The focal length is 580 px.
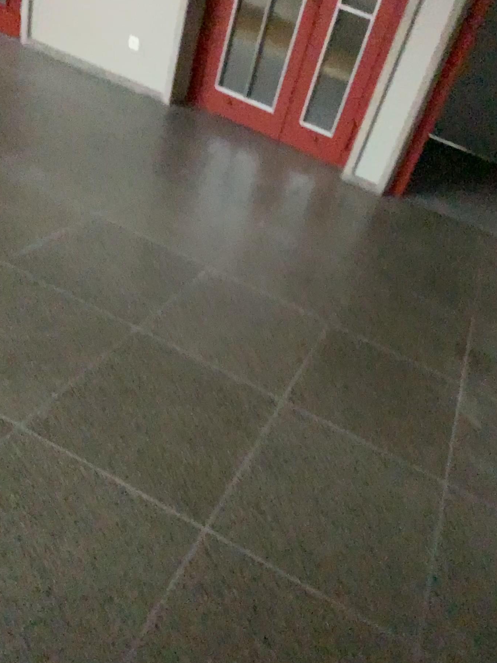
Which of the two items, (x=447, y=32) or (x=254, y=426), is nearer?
(x=254, y=426)

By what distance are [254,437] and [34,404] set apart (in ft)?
2.52

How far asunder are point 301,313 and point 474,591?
4.77ft

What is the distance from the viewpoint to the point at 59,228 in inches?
114

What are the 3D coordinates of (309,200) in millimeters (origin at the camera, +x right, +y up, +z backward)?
(428, 917, -4065)

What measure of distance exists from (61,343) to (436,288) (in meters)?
2.27

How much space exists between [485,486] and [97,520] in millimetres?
1434

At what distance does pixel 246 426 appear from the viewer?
2.14 metres

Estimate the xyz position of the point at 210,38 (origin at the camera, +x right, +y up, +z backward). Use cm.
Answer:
(-31, 241, -476)

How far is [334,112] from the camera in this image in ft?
15.0

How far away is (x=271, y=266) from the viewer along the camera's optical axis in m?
3.17

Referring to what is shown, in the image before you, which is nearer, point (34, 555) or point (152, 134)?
point (34, 555)

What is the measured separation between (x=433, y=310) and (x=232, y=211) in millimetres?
1344

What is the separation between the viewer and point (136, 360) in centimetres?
228

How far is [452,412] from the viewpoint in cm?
254

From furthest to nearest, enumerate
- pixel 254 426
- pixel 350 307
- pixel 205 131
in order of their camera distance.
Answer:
pixel 205 131, pixel 350 307, pixel 254 426

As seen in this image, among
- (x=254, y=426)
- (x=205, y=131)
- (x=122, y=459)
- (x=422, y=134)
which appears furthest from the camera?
(x=205, y=131)

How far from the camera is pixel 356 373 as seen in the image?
8.49 feet

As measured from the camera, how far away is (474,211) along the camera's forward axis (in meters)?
4.87

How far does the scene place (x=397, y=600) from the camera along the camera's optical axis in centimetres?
173

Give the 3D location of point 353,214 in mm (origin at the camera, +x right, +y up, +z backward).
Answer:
(741, 825, -4087)

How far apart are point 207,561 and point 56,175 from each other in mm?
2477

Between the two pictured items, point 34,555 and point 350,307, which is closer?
point 34,555
